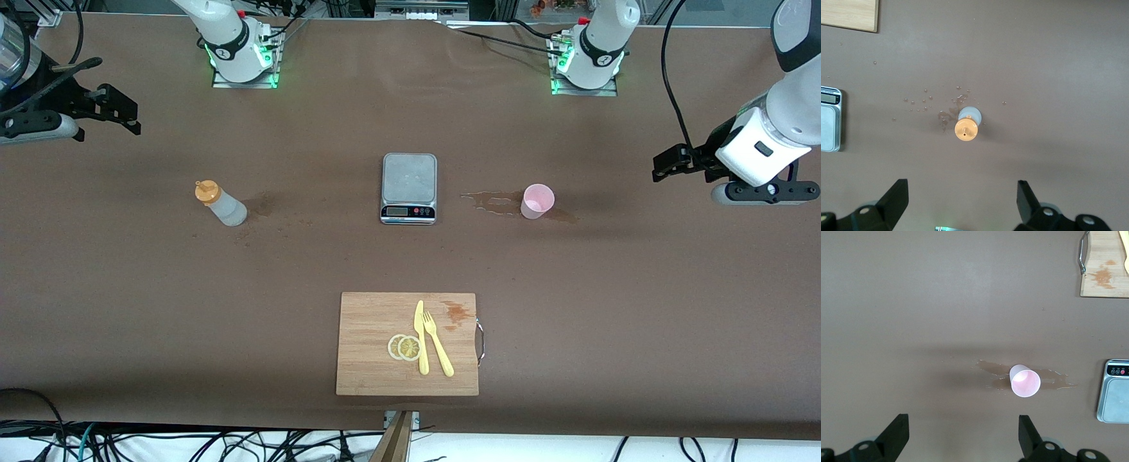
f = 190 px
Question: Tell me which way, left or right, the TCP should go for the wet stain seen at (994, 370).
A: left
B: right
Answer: B: right

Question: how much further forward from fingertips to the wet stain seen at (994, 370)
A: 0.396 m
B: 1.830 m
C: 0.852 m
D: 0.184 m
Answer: A: 0.396 m

